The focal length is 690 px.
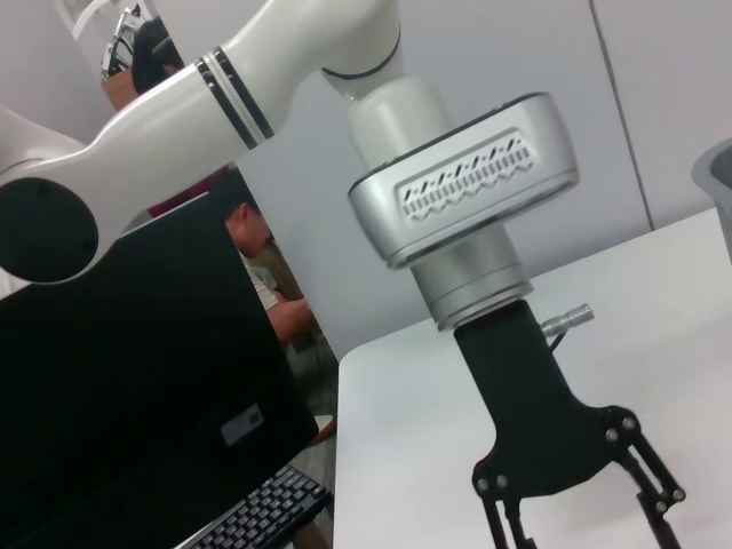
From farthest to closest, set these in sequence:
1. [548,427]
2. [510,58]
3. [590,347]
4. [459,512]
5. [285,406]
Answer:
1. [285,406]
2. [510,58]
3. [590,347]
4. [459,512]
5. [548,427]

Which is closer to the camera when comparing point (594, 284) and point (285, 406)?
point (594, 284)

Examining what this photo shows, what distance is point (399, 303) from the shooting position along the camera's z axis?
2.751ft

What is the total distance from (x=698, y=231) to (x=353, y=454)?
41.0cm

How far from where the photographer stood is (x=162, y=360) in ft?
2.381

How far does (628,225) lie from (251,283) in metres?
0.427

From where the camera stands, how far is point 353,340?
0.866m

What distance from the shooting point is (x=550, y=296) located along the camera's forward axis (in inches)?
28.09

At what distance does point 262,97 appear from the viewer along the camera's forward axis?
38.0 cm

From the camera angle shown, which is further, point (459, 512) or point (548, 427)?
point (459, 512)

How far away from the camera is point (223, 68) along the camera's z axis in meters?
0.372

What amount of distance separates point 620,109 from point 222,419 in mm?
547

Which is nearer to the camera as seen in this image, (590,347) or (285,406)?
(590,347)

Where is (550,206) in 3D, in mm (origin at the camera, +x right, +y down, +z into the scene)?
(199, -81, 779)

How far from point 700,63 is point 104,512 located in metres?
0.771

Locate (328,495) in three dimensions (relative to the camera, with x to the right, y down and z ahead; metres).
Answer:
(-0.056, 0.275, 0.879)

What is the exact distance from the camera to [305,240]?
811mm

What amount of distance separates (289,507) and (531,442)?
0.591 m

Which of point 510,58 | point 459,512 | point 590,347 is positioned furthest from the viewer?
point 510,58

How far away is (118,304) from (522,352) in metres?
0.456

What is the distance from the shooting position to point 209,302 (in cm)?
73.7

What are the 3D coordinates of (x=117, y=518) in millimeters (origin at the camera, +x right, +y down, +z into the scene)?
(-275, 259, 753)

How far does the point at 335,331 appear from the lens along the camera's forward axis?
2.830 ft
